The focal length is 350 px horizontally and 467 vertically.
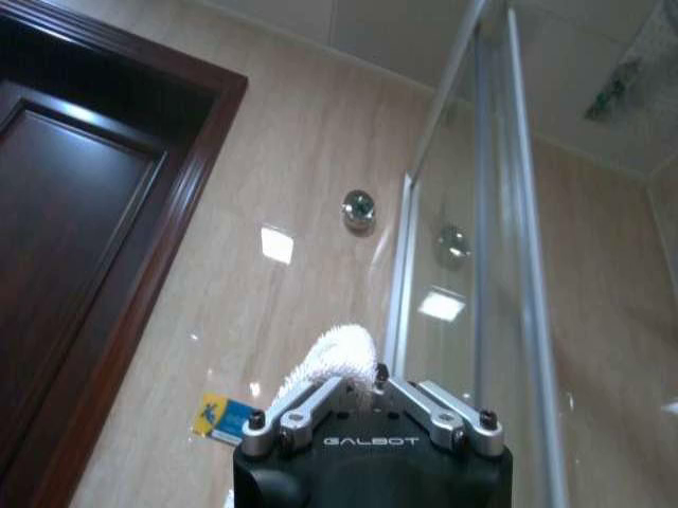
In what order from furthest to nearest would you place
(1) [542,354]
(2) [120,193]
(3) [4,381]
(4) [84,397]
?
(2) [120,193]
(3) [4,381]
(4) [84,397]
(1) [542,354]

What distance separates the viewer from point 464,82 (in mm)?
677

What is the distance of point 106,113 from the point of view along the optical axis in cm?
104.0

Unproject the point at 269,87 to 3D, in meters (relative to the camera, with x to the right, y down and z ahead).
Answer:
(-0.226, -0.397, 1.057)

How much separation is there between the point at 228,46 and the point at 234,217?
50.8cm

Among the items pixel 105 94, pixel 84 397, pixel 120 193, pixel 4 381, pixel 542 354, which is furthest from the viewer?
pixel 105 94

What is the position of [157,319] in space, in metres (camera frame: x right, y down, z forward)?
(-0.393, 0.096, 0.723)

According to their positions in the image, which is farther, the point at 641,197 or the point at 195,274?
the point at 641,197

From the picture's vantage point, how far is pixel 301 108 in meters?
1.048

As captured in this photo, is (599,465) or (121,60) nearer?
(599,465)

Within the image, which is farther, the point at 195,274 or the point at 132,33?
the point at 132,33

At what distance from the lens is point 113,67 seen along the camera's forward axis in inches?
39.55

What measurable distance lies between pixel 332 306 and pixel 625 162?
3.547 ft

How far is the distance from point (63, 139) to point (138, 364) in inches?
25.67

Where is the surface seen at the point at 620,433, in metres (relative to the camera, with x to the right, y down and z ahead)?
(0.652, 0.309, 0.801)

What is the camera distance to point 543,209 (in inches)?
42.34

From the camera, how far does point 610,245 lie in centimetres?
104.3

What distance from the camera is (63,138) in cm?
98.6

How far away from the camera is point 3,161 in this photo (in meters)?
0.919

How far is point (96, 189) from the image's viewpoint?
939mm

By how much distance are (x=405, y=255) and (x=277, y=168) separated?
38.9 cm

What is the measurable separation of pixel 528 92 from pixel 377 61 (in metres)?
0.488

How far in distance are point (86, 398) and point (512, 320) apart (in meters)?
0.723
